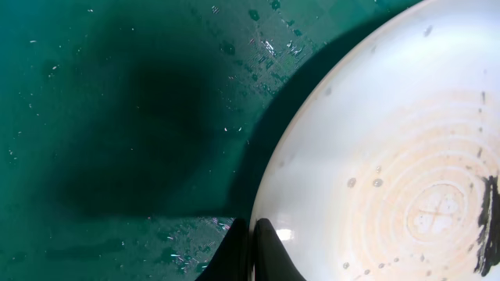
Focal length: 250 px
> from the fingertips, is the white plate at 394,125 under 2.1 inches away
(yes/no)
No
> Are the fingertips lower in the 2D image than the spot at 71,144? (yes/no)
Yes
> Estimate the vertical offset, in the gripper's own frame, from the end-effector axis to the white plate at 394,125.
Up 1.3 inches
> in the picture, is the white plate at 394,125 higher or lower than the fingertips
Higher
